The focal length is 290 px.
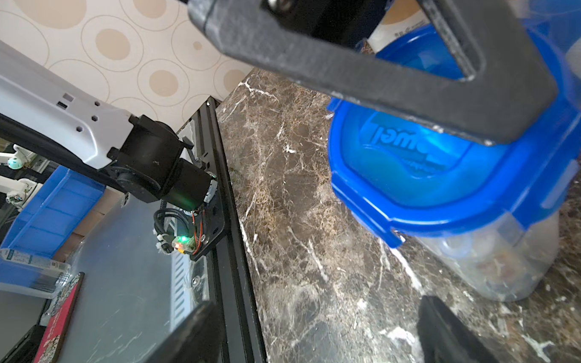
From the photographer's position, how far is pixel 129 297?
50.1cm

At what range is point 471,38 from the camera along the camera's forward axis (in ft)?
0.188

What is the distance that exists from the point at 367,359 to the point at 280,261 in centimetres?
12.9

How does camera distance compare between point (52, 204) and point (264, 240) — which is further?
point (52, 204)

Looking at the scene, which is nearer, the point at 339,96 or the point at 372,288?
the point at 339,96

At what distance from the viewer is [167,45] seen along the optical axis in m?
0.623

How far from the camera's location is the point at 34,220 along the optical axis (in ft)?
2.313

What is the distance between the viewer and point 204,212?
0.455 metres

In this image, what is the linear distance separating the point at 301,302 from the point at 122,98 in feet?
1.988

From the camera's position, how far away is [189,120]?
72.2cm

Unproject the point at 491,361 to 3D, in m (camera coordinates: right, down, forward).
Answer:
(0.047, 0.039, 0.066)

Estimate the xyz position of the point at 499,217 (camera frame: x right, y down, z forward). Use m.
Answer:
(0.061, 0.010, 0.078)

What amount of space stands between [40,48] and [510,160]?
76.3 cm

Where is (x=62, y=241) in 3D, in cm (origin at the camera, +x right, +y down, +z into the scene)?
(-54.3, 12.8, 76.4)

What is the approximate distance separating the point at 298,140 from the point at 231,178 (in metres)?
0.138

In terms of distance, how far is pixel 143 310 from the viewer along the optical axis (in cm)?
45.4

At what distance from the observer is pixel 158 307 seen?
0.432m

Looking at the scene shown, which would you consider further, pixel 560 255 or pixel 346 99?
pixel 560 255

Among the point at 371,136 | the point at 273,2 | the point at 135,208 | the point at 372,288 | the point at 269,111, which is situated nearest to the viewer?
the point at 273,2

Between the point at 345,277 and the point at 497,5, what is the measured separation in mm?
236

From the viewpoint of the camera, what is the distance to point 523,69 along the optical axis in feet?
0.181

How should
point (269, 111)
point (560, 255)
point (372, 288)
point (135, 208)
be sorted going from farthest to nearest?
point (135, 208)
point (269, 111)
point (372, 288)
point (560, 255)
